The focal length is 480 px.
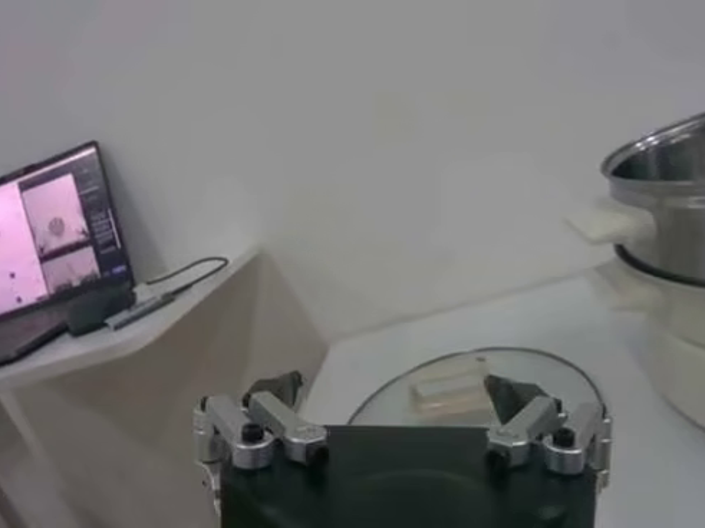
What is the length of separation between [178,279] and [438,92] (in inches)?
18.79

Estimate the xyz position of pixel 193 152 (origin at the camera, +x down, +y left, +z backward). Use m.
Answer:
(-0.188, 0.268, -0.815)

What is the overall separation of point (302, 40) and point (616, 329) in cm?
59.9

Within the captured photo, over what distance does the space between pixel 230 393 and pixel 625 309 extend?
29.52 inches

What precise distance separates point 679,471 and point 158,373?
0.87 meters

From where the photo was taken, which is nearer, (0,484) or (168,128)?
(168,128)

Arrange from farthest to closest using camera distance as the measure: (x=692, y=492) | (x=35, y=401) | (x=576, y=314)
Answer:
(x=35, y=401) > (x=576, y=314) > (x=692, y=492)

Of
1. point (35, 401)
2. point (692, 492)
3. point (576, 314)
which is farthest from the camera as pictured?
point (35, 401)

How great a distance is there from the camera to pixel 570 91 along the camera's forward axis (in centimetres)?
66.0

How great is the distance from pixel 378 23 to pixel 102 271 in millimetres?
614

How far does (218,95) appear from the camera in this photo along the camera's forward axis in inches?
30.62

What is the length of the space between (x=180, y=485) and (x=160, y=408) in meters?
0.19

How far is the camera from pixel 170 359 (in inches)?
36.76

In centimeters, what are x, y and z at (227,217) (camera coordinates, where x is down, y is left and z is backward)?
(-8.1, 21.6, -83.4)

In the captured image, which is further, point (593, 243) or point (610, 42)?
point (610, 42)

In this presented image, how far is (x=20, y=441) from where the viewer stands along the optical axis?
1.07 meters

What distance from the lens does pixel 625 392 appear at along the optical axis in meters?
0.45

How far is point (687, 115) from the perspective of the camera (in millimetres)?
636

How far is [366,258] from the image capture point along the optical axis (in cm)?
79.6

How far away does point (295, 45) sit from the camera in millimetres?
729

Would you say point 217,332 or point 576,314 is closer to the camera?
point 576,314

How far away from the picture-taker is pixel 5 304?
0.90 meters

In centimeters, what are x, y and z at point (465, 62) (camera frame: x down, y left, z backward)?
(-29.1, -16.5, -68.1)
